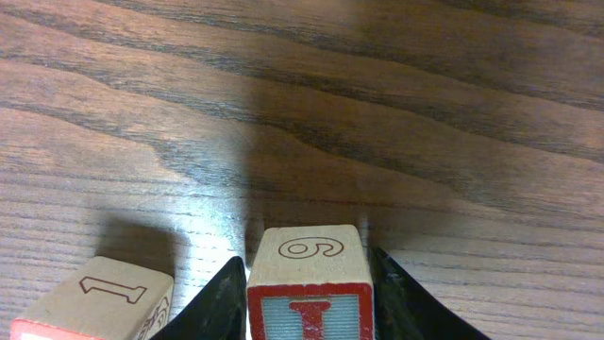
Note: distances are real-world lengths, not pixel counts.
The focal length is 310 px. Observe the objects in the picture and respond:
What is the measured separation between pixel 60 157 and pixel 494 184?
13.7 cm

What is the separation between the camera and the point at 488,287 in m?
0.102

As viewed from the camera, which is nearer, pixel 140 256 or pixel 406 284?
pixel 406 284

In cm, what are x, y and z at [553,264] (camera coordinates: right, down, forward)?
(8.3, 3.1, 9.9)

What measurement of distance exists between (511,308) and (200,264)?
0.108 m

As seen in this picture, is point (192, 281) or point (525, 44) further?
point (192, 281)

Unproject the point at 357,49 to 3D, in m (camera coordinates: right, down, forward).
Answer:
(0.016, -0.033, 0.086)

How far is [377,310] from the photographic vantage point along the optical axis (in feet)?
0.278

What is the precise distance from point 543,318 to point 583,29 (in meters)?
0.092

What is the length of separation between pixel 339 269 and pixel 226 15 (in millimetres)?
75

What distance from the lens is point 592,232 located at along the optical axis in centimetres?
9.6

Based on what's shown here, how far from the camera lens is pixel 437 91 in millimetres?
87

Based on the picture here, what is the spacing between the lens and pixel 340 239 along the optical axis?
9.0 cm

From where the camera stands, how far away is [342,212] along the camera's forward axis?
0.098 m

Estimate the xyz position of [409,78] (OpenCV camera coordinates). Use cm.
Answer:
(3.1, -2.6, 8.7)

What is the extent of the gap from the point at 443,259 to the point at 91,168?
118 millimetres

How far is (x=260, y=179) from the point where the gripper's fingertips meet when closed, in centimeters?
3.4

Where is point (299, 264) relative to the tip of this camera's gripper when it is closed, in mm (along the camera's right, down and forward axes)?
(0, -10, -15)

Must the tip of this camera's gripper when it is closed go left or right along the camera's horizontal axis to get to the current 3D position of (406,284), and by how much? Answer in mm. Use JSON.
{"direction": "right", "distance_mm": 25}

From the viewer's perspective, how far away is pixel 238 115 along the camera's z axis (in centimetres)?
9.2

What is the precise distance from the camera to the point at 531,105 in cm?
8.7

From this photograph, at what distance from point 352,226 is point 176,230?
0.058 meters

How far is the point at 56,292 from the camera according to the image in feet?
0.286

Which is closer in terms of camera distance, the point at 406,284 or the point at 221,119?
the point at 406,284
